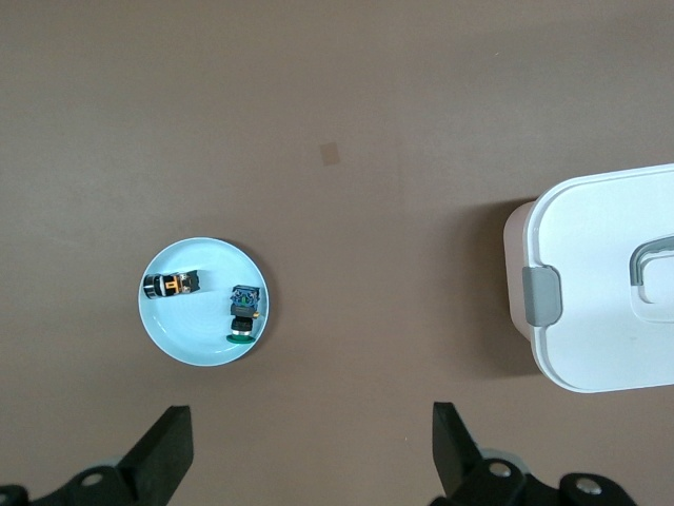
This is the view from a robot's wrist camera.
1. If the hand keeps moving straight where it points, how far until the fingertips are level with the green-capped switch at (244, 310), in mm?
The remaining forward travel before the fingers are even with the green-capped switch at (244, 310) is 398 mm.
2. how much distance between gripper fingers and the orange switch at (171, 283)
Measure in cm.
Measured from the fingertips, the orange switch at (171, 283) is 44.6 cm away.
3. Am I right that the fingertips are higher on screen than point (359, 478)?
Yes.
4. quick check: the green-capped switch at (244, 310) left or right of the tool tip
The side of the gripper that the green-capped switch at (244, 310) is on is the left.
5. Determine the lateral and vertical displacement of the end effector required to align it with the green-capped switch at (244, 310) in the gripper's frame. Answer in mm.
The in-plane displacement from the gripper axis to the green-capped switch at (244, 310) amounts to 123 mm left and 46 mm down.
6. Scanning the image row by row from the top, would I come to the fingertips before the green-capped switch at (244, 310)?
No.
